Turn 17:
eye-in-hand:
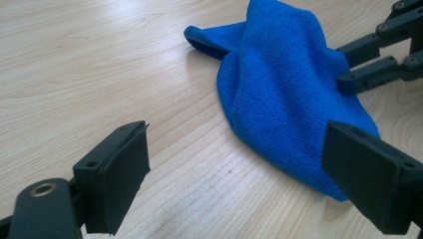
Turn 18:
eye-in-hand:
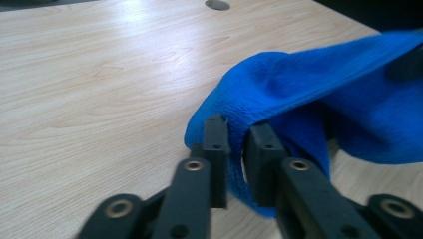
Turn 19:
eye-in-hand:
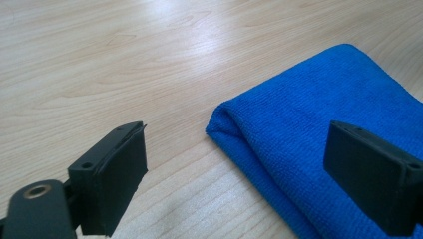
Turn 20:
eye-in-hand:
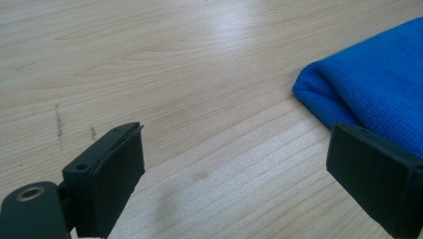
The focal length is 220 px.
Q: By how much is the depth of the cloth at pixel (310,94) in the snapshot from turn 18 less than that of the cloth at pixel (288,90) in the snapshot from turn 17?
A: 5.8 centimetres
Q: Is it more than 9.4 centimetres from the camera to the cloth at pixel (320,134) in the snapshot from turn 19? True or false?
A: true
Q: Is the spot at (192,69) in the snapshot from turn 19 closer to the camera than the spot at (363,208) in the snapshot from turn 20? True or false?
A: false
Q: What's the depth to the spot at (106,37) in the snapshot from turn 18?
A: 29.0 centimetres
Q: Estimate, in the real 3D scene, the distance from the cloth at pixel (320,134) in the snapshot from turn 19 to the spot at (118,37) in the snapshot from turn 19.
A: 21.9 centimetres
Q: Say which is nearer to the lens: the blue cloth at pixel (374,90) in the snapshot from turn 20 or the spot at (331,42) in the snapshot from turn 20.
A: the blue cloth at pixel (374,90) in the snapshot from turn 20
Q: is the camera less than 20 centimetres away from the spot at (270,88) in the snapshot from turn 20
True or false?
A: true
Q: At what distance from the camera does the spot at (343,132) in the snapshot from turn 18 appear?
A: 17.8 centimetres
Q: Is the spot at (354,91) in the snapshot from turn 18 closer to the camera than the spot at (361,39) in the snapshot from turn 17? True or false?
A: true
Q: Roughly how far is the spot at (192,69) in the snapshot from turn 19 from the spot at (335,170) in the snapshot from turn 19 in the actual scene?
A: 15.3 centimetres
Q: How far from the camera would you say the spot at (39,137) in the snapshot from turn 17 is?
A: 16.1 centimetres
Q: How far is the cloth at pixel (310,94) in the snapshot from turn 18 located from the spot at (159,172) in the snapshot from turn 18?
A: 12.7 centimetres
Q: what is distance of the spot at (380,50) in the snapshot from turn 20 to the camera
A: 16.0 centimetres
